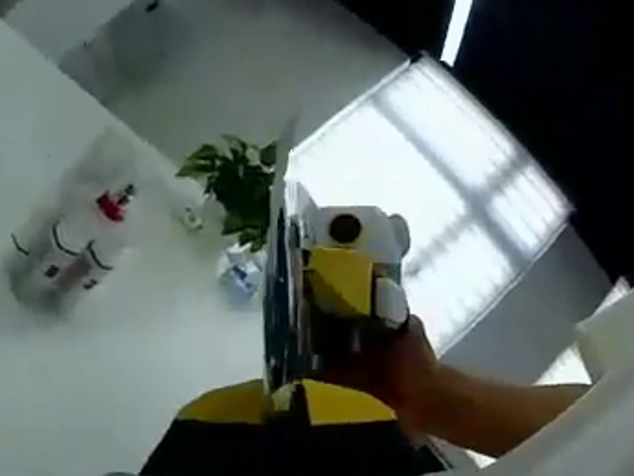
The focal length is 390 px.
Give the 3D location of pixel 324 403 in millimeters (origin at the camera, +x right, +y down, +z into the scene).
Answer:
(3, 43, 94)

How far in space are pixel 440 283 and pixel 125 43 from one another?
3218 mm

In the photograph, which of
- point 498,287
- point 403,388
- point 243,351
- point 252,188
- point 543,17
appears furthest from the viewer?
point 498,287

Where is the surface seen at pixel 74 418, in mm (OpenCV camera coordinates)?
(-202, 162, 261)

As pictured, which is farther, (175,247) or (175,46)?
(175,46)

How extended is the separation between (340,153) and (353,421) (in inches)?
104.93

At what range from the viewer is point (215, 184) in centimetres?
113.1

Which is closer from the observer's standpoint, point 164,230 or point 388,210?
point 164,230

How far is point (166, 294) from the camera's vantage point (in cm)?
64.1

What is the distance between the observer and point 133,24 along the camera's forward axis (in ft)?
9.250

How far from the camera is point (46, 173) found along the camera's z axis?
49.4 centimetres

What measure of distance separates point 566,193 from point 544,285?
0.760 m

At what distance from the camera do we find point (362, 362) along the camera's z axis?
0.835 ft

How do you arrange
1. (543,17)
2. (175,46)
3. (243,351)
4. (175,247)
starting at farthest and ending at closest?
(175,46) > (543,17) > (175,247) > (243,351)

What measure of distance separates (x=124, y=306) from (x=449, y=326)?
93.19 inches

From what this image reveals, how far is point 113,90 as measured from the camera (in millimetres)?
2732

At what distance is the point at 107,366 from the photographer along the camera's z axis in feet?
1.174

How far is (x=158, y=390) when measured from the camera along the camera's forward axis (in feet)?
1.368

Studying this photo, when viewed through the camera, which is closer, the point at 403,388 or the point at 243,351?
the point at 403,388

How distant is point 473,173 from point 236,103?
71.67 inches

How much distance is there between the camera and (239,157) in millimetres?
1172

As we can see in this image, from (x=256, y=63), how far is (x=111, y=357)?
2.816 metres

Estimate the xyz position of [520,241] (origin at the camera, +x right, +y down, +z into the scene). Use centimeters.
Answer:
(150.3, 5.5, 258.1)
